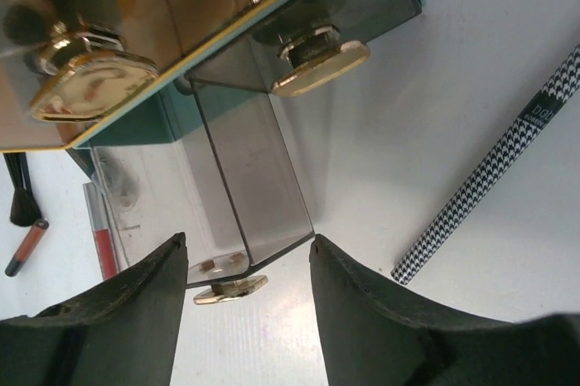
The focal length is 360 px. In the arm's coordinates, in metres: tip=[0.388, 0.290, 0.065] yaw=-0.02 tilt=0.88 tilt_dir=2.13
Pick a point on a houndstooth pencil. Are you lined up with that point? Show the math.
Houndstooth pencil: pixel (495, 157)
Where the gripper would land if lowered vertically: (271, 229)
Error right in the picture ≈ 0.083 m
Error up in the picture ≈ 0.034 m
Picture right, in the arm's axes = (cos(yaw), sin(yaw)) = (cos(-0.02), sin(-0.02)) = (1.000, -0.020)
Picture up, in the arm's axes = (-sin(yaw), cos(yaw)) = (0.020, 1.000)
Move = error right × picture right + error up × picture up = 0.083 × (1.000, -0.020) + 0.034 × (0.020, 1.000) = (0.084, 0.032) m
New position = tip + move = (0.388, 0.290) + (0.084, 0.032) = (0.472, 0.322) m
Length of the move = √(0.084² + 0.032²) = 0.090 m
Lined up (within 0.02 m)? 0.090 ≥ 0.02, so no
